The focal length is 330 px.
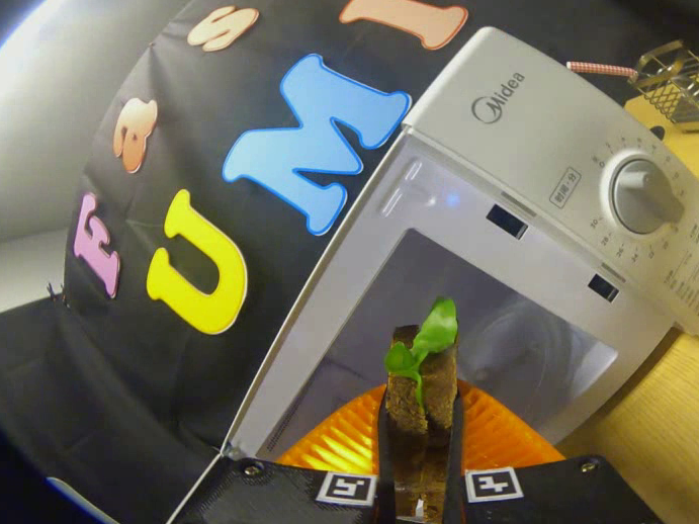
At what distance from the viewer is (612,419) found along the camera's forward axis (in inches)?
6.10

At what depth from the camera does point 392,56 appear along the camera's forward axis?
20.64 inches

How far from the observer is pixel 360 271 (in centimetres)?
17.4

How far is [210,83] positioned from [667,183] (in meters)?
0.878

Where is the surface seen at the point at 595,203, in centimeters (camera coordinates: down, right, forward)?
(-3.0, 10.7, 11.5)

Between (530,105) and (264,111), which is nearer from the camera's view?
(530,105)

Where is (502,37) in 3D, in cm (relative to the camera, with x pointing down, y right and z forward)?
(-11.6, 6.1, 10.3)

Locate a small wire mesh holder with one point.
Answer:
(685,86)

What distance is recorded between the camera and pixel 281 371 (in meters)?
0.208

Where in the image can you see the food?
[422, 384]

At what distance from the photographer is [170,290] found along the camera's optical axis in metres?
0.791

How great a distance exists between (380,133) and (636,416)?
1.975ft

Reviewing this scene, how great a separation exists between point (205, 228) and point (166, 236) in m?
0.150

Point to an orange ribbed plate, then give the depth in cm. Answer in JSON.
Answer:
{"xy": [331, 450], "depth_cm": 8.8}

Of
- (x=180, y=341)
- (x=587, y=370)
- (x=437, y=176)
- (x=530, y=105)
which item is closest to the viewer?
(x=530, y=105)

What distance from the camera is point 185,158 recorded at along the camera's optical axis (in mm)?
705

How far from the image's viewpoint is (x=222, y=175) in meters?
0.679

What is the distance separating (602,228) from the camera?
11.7 cm

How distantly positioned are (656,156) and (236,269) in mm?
738

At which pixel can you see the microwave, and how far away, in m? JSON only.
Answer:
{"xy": [574, 182], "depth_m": 0.116}

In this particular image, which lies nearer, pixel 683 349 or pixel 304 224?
pixel 683 349
